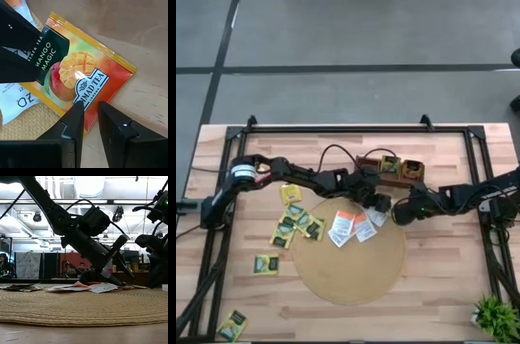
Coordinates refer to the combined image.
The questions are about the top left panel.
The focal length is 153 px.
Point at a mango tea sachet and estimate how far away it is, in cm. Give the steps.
Pixel: (80, 84)
Edge pixels: (33, 48), (111, 99)
Apparent size = sqrt((111 - 33)^2 + (99 - 48)^2) = 93 px
Actual size ≈ 7.5 cm
Distance from the camera = focal length * actual size / apparent size = 153 * 7.5 / 93 = 12.3 cm
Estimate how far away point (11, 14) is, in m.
0.120
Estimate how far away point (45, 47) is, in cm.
12.2
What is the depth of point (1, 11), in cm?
11.7
